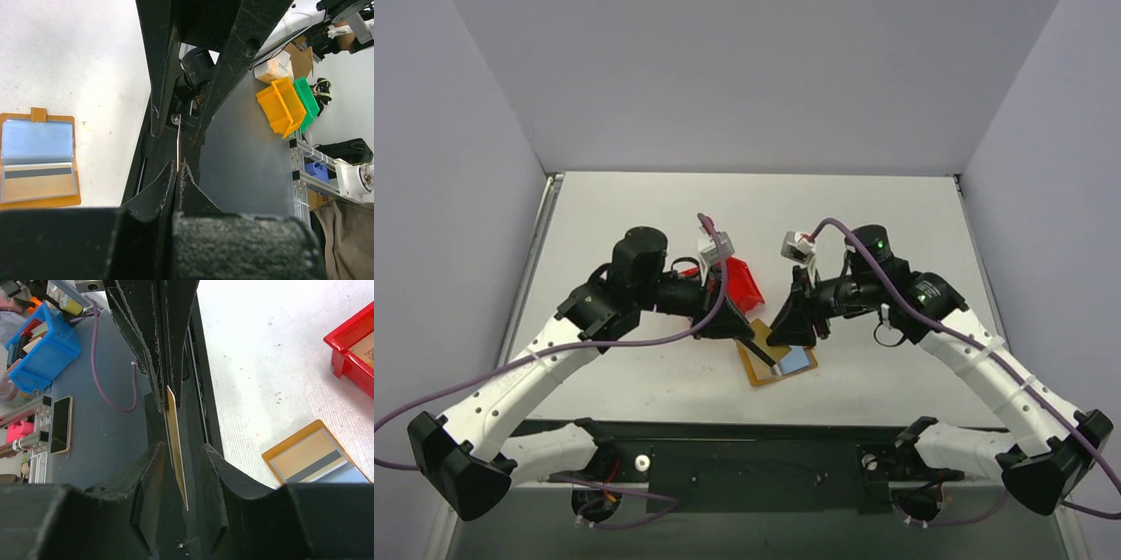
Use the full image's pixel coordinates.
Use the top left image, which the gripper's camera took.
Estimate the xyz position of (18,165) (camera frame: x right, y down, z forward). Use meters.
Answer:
(-0.247, 0.034, 0.335)

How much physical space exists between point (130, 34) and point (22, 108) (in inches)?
11.74

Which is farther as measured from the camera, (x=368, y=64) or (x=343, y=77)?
(x=343, y=77)

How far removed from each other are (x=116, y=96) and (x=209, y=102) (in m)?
0.37

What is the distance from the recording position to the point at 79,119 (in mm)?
414

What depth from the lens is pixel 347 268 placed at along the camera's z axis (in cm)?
81.3

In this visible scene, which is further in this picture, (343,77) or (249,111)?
(343,77)

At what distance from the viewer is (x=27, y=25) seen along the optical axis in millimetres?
411

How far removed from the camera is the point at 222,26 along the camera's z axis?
0.470 feet

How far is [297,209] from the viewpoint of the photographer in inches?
27.76

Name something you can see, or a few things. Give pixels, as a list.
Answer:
- credit card (178, 146)

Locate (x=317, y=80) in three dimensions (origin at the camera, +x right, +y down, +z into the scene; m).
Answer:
(1.495, -0.702, 2.583)

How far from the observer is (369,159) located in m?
1.88

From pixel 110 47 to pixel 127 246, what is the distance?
0.53 metres

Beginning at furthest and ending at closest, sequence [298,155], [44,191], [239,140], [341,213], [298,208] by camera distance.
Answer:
[341,213], [298,155], [298,208], [239,140], [44,191]

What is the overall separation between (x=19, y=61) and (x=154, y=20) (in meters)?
0.39

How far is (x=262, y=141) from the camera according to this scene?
2.331 ft

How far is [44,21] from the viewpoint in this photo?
1.412ft
